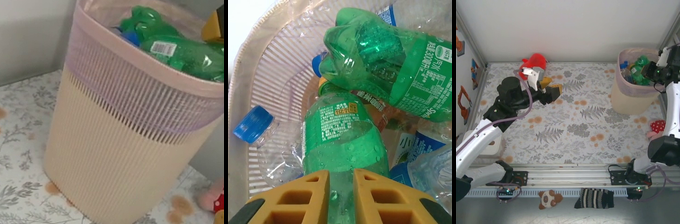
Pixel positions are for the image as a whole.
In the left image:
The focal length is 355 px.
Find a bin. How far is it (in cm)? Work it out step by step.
Position in the image: (112, 151)
Endpoints: (66, 55), (195, 153)
Span in pixels = sqrt((195 - 66)**2 + (153 - 55)**2) = 162 px
Real span ~ 22.8 cm
Distance from the camera = focal length * real span / span in pixels = 355 * 22.8 / 162 = 50.0 cm
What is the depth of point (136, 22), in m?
0.513
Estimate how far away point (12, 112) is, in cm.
73.3
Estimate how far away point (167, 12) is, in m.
0.629
